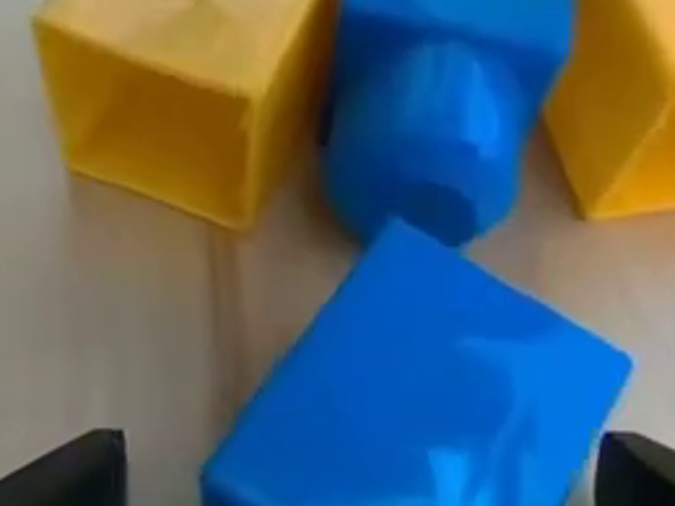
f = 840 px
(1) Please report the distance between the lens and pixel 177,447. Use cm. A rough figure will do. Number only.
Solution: 10
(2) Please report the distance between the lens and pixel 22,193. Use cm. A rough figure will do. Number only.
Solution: 12
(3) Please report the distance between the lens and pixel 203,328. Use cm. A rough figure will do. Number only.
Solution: 11
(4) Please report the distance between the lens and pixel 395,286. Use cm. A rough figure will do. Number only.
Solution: 9
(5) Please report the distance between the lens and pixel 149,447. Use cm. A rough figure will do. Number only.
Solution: 10
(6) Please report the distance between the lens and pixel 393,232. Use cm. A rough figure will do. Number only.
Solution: 9
